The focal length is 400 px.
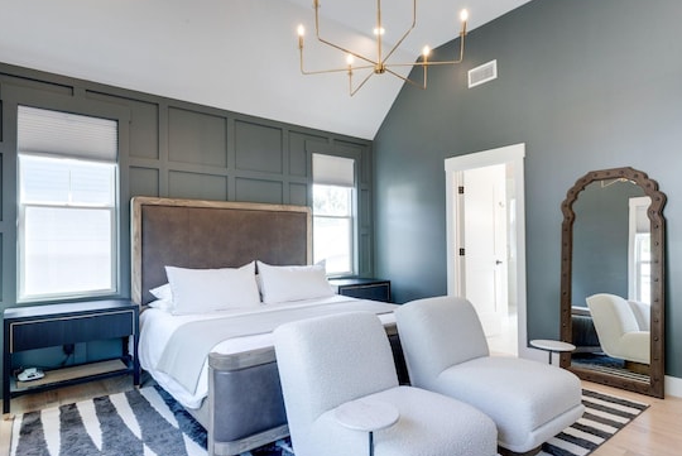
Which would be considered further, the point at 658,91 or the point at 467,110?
the point at 467,110

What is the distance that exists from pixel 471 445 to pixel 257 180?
151 inches

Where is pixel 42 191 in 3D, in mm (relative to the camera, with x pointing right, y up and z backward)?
(-2633, 320, -3597)

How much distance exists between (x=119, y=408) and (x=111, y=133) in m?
2.50

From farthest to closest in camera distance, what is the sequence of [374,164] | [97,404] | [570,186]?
[374,164], [570,186], [97,404]

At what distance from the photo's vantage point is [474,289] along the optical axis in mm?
5016

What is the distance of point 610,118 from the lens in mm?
3479

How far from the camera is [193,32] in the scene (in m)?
3.81

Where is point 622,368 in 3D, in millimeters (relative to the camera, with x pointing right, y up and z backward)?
(2427, -1211, -3347)

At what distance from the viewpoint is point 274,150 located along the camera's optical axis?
5.01m

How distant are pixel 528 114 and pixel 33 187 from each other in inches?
185

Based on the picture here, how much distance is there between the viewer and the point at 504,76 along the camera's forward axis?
424 centimetres

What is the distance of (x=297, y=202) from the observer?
17.0ft

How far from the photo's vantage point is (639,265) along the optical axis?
329 cm

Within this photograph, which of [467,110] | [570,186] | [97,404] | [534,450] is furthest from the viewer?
[467,110]

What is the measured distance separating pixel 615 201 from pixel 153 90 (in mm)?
4501

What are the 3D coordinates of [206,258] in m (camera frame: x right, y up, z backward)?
(-1.42, -0.33, -4.26)

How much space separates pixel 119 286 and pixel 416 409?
3.22 meters

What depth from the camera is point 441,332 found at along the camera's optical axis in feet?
8.46

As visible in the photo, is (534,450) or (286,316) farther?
(286,316)

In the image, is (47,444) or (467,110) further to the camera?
(467,110)

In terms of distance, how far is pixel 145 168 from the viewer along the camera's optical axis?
4077mm

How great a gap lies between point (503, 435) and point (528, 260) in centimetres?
229
